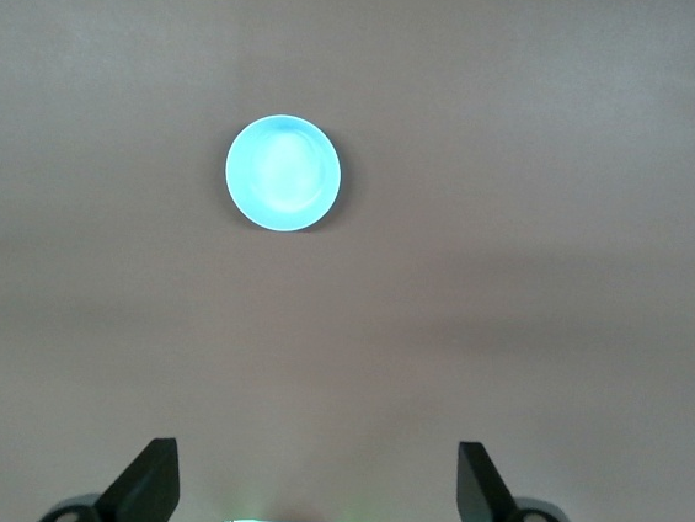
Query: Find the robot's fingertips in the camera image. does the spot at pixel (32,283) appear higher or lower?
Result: Higher.
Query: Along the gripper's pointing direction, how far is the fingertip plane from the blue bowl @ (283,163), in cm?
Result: Approx. 39.1 centimeters.
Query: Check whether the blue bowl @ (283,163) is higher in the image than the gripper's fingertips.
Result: Yes.
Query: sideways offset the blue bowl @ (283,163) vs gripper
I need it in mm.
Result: Left 64 millimeters.
